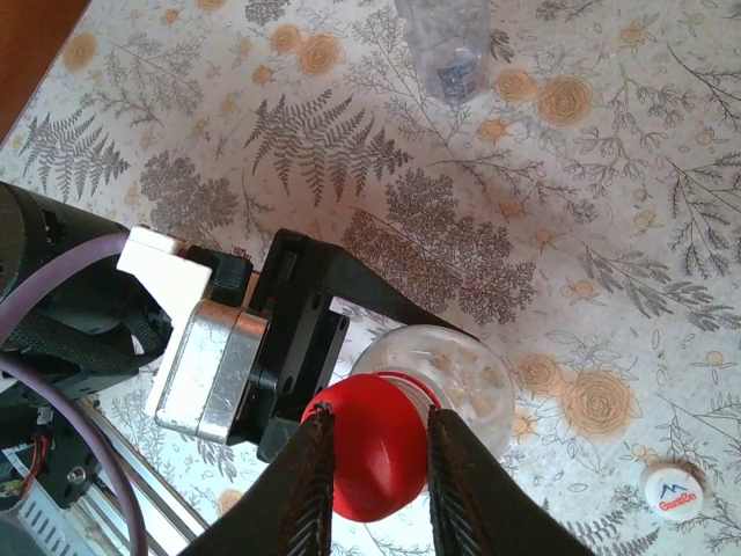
<question>Scanning the photo from right to left, which object comes up first: the blue logo or the red round plastic cap near (376, 458)?</question>
<answer>the blue logo</answer>
<question>In the camera's view, would moving the gripper a little to the right bring it sideways nearer to the blue logo?</question>
<answer>yes</answer>
<question>Moving your eyes upward from the bottom of the picture, which do you hit first: the red round plastic cap near (376, 458) or the bluish unlabelled bottle near (446, 46)?</question>
<answer>the red round plastic cap</answer>
